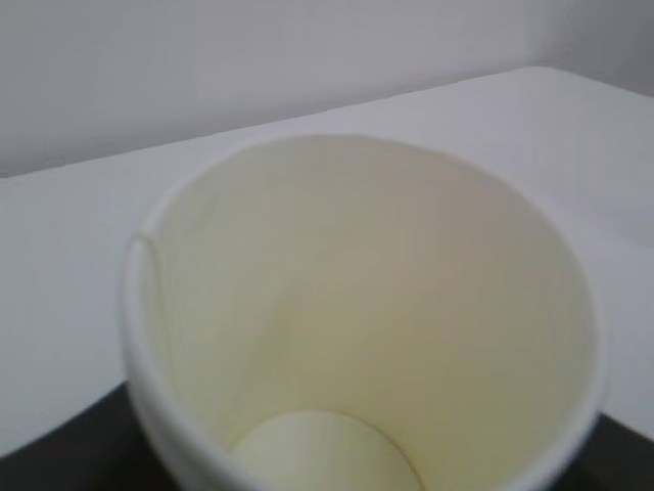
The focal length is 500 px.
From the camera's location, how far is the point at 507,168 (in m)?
0.390

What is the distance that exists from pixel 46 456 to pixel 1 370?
16.7 centimetres

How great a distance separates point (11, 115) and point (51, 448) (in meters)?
0.330

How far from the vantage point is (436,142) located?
42.2 centimetres

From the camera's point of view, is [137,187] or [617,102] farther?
[617,102]

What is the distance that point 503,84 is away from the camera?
57.2 centimetres

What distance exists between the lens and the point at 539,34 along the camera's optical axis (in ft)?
2.119

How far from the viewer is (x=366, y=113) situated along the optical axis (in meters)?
0.466

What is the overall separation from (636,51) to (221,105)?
0.729m

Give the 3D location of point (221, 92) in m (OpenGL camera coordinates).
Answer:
(-0.087, 0.112, -0.414)

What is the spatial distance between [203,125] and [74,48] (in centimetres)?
11.3

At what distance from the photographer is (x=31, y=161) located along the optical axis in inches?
13.91

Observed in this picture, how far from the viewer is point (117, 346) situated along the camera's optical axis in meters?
0.216

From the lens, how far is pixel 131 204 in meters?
0.309

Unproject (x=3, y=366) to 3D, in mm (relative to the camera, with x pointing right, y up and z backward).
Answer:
(-129, -55, -203)

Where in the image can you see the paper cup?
(357, 317)

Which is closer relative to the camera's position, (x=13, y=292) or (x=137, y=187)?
(x=13, y=292)

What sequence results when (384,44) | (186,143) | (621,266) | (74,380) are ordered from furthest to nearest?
1. (384,44)
2. (186,143)
3. (621,266)
4. (74,380)
